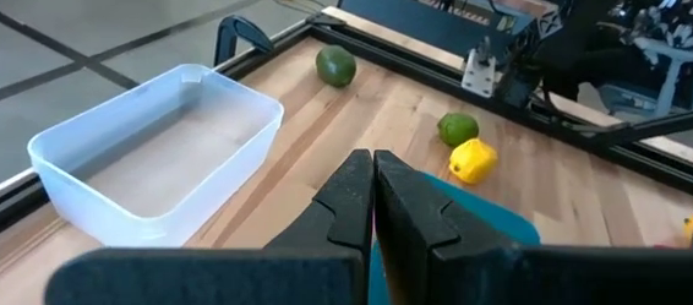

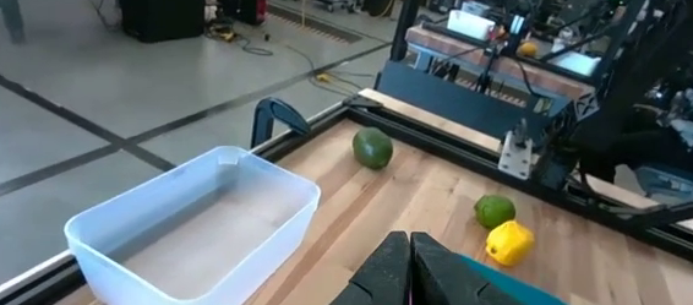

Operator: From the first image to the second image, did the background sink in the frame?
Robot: yes
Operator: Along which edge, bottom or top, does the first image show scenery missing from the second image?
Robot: bottom
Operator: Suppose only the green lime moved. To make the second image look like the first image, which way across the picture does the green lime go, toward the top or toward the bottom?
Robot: toward the top
